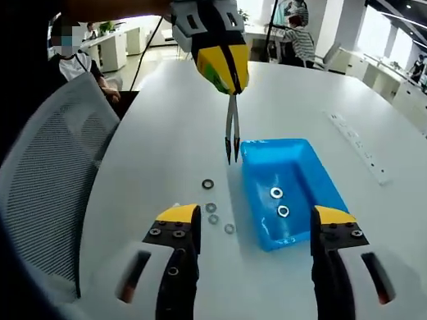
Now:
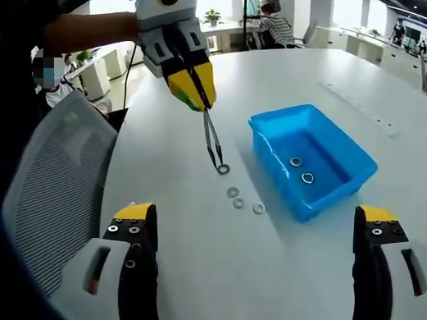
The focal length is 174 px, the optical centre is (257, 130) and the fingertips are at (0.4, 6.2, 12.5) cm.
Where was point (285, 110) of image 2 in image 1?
[278, 141]
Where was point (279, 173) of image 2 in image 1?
[255, 203]
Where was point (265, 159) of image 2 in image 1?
[247, 184]
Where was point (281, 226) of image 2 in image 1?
[246, 249]
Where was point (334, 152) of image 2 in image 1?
[316, 192]
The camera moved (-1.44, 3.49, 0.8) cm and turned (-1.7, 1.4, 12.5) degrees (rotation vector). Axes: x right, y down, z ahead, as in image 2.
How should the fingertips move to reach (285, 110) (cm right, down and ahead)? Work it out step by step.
Same point in image 1: (278, 141)
Lens distortion: small
Corrected for the turn = (278, 141) rotated by (1.7, -1.4, -12.5) degrees = (275, 132)
Parallax in y = 132 - 110 = 22 px
Pixels from centre = 132 - 130 = 2 px
Depth = (focal length * move down - pixels from centre * move ahead) / parallax = (174 * 3.49 - 2 * 0.8) / 22 = (607.26 - 1.6) / 22 = 605.66 / 22 = 27.5 cm
Right of the camera = (x - centre x) * depth / focal length = (285 - 257) * 27.5 / 174 = 4.4 cm
Down from the camera = (y - centre y) * depth / focal length = (110 - 130) * 27.5 / 174 = -3.2 cm
Offset = (right, down, depth) - fingertips = (4.4, -3.2, 27.5) - (0.4, 6.2, 12.5) = (4.0, -9.4, 15.0) cm
Between the fingers? no
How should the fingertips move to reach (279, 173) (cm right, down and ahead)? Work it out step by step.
Same point in image 1: (255, 203)
Lens distortion: too large to triangulate
Depth ≈ 20.3 cm
Right of the camera ≈ 2.7 cm
Down from the camera ≈ 5.2 cm
Offset = (right, down, depth) - fingertips = (2.7, 5.2, 20.3) - (0.4, 6.2, 12.5) = (2.3, -1.0, 7.8) cm
Between the fingers? no
